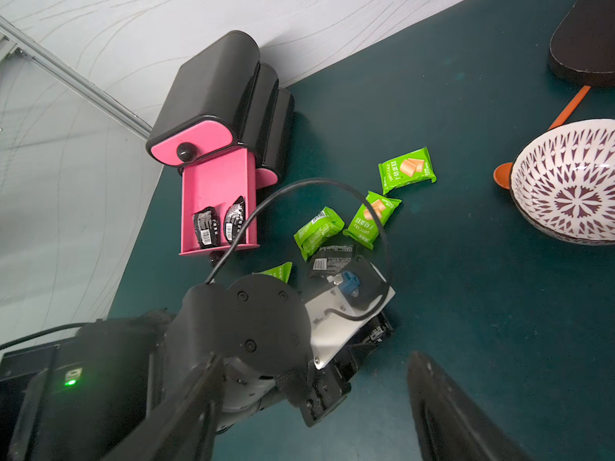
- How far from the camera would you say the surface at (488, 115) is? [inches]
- 14 inches.
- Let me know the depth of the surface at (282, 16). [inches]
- 22 inches.
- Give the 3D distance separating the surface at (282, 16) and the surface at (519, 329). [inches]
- 26 inches.
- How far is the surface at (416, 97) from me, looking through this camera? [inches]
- 17 inches.
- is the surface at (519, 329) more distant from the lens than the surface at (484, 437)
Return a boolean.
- True
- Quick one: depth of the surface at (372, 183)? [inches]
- 16 inches.
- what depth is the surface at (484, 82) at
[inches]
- 15 inches.
